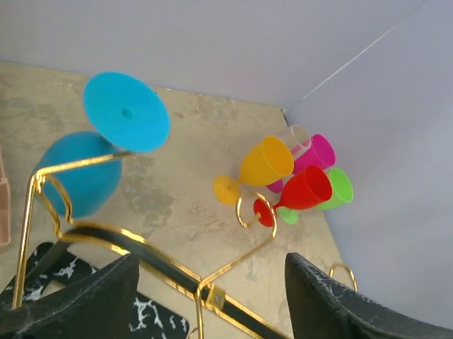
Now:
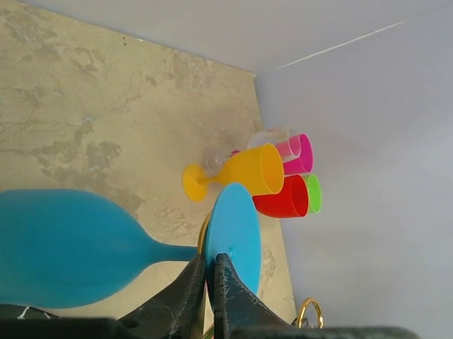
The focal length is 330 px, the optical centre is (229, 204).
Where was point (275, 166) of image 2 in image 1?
[281, 153]
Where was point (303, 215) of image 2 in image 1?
[326, 199]
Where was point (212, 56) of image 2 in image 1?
[234, 95]
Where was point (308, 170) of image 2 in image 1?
[329, 163]
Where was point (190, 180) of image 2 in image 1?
[221, 187]
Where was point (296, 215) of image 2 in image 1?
[319, 201]
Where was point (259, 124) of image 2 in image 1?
hidden
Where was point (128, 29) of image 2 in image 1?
[157, 82]
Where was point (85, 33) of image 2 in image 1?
hidden
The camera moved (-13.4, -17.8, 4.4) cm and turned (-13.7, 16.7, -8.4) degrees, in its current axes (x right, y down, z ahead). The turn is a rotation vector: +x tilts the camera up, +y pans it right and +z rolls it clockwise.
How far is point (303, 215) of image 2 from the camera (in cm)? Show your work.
Same point in image 1: (326, 199)
Lens distortion: small
Without the rotation = (326, 199) rotated by (13.7, -16.7, 8.4) degrees = (234, 127)
Disparity in y = 127 - 215 = -88 px
Pixels from centre = 127 - 204 = -77 px
Depth = (focal length * move down - pixels from centre * move ahead) / disparity = (330 * (-17.8) - (-77) * 4.4) / (-88) = (-5874 - (-338.8)) / (-88) = -5535.2 / (-88) = 62.9 cm
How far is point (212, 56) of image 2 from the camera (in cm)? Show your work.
Same point in image 1: (234, 95)
Lens distortion: small
Without the rotation = (234, 95) rotated by (13.7, -16.7, 8.4) degrees = (155, -13)
Disparity in y = -13 - 56 = -69 px
Pixels from centre = -13 - 204 = -217 px
Depth = (focal length * move down - pixels from centre * move ahead) / disparity = (330 * (-17.8) - (-217) * 4.4) / (-69) = (-5874 - (-954.8)) / (-69) = -4919.2 / (-69) = 71.3 cm
